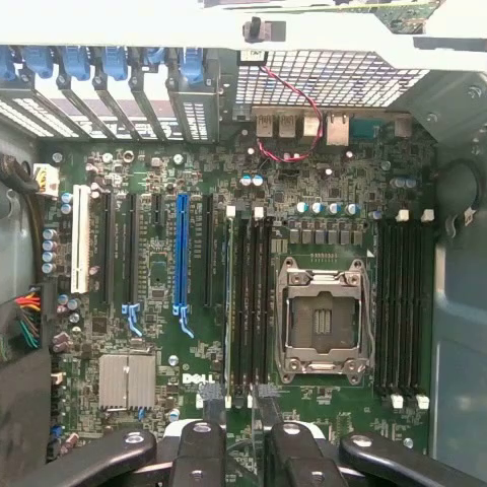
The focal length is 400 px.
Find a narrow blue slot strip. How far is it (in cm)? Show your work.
Location: (180, 254)
Edge pixels: (178, 194), (183, 332)
Apparent size = √((183 − 178)² + (332 − 194)²) = 138 px
Physical size ≈ 11.0 cm
Distance from the camera = focal length × physical size / apparent size = 400 × 11.0 / 138 = 31.9 cm
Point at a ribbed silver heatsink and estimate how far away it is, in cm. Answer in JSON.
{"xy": [127, 379], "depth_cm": 32.7}
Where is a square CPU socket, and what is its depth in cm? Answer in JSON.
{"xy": [323, 321], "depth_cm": 33.0}
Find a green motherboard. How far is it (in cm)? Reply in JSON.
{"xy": [157, 171], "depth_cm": 33.4}
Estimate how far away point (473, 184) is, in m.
0.283
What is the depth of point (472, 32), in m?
0.197
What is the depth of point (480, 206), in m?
0.279
